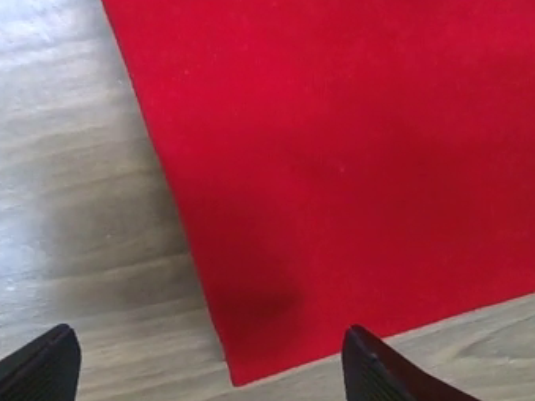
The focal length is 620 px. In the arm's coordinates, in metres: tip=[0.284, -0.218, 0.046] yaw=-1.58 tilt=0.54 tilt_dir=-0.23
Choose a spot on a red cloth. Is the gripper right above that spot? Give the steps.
Red cloth: at (434, 97)
Going straight down, the gripper lands at: (198, 295)
Gap right in the picture ≈ 0.063 m
Gap up in the picture ≈ 0.054 m
Picture right, in the arm's axes = (cos(yaw), sin(yaw)) = (cos(-1.58), sin(-1.58)) = (-0.009, -1.000)
Picture up, in the arm's axes = (-sin(yaw), cos(yaw)) = (1.000, -0.009)
Move = gap right × picture right + gap up × picture up = 0.063 × (-0.009, -1.000) + 0.054 × (1.000, -0.009) = (0.053, -0.063) m
Goal = tip + move = (0.284, -0.218) + (0.053, -0.063) = (0.337, -0.281) m
Length of the move = √(0.053² + (-0.063)²) = 0.082 m
Lined up (within 0.02 m)? 0.082 ≥ 0.02, so no
